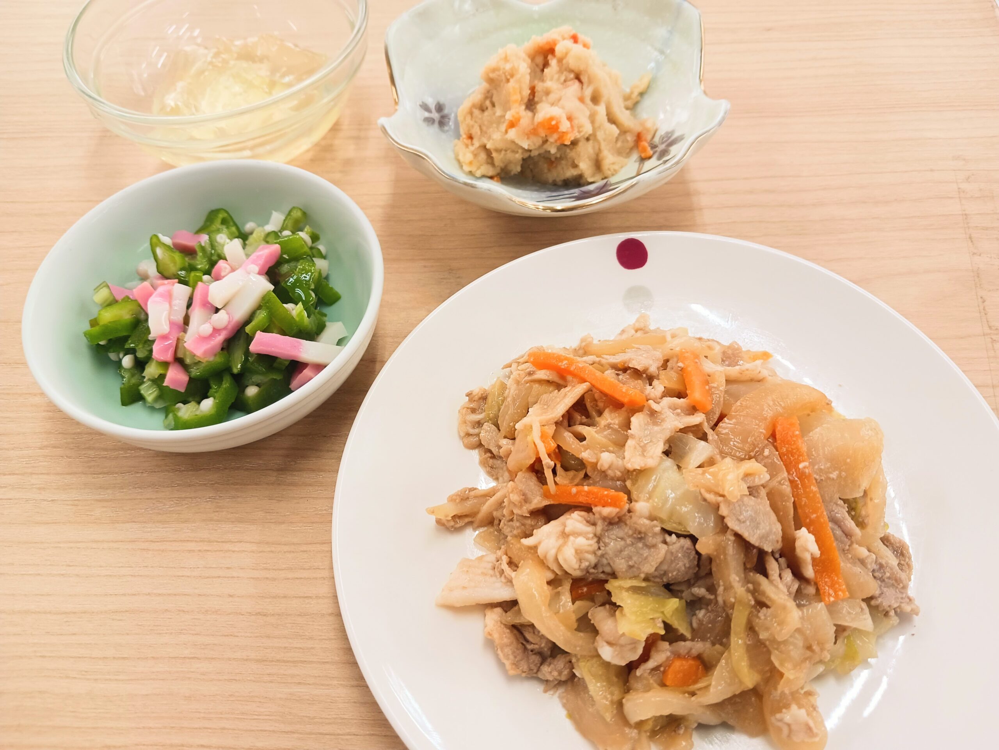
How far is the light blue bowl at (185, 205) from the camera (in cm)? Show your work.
Edge pixels: (25, 306), (379, 306)
Actual size ≈ 13.4 cm
Size in pixels = 379 − 25 = 354 px
Focal length ≈ 780 px
Distance = focal length × actual size ÷ size in pixels = 780 × 13.4 ÷ 354 = 29.5 cm
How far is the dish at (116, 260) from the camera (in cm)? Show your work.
Edge pixels: (24, 303), (381, 300)
Actual size ≈ 13.5 cm
Size in pixels = √((381 − 24)² + (303 − 300)²) = 357 px
Distance = focal length × actual size ÷ size in pixels = 780 × 13.5 ÷ 357 = 29.5 cm
